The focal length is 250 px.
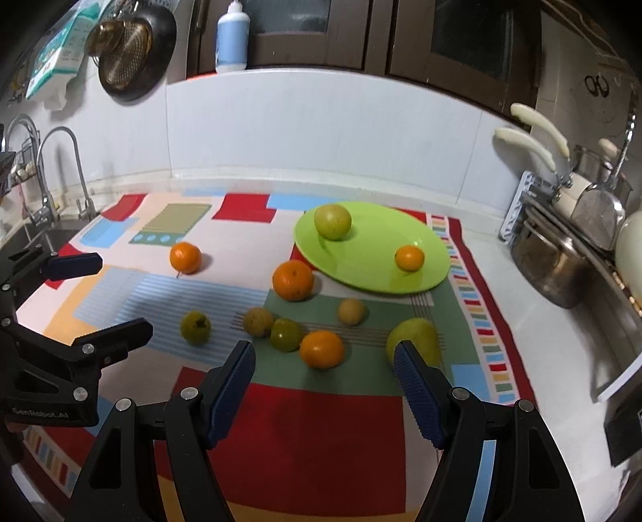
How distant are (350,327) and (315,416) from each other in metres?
0.10

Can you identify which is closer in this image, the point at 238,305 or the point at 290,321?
the point at 290,321

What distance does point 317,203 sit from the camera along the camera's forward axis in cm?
42.0

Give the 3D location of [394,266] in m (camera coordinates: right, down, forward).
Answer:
(0.089, -0.012, 0.309)

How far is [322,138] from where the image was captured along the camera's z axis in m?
0.38

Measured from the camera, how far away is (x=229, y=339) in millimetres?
209

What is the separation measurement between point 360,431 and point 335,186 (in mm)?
377

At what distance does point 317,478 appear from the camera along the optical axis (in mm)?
127

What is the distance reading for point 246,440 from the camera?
143 mm

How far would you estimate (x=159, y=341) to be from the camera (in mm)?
193

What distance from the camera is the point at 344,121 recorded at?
353 millimetres

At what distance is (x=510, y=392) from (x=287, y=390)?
0.22m

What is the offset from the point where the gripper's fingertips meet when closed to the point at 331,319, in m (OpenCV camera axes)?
(0.005, 0.006, 0.111)

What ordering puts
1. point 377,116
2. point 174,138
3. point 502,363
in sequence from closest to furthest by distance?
point 502,363
point 377,116
point 174,138

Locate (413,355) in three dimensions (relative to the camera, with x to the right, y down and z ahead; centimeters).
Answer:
(3.8, 3.4, 9.9)

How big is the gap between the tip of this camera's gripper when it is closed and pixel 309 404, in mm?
77

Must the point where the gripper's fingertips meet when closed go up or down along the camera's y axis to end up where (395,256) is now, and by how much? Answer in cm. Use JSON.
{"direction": "up", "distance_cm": 6.1}

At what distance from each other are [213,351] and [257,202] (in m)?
0.29

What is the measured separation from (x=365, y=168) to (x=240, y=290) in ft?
1.00

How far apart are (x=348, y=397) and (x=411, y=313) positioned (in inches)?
4.74

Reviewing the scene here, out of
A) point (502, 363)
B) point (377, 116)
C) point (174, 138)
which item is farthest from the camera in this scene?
point (174, 138)

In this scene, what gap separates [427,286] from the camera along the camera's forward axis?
0.26 meters

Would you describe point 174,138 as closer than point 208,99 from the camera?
No

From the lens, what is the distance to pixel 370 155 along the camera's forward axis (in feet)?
1.28

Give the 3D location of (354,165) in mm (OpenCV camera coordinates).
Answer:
(52, -196, 405)

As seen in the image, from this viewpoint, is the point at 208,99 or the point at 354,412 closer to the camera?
the point at 354,412

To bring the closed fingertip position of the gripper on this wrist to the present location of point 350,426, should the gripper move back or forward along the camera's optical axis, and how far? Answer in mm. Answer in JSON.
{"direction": "forward", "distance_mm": 31}
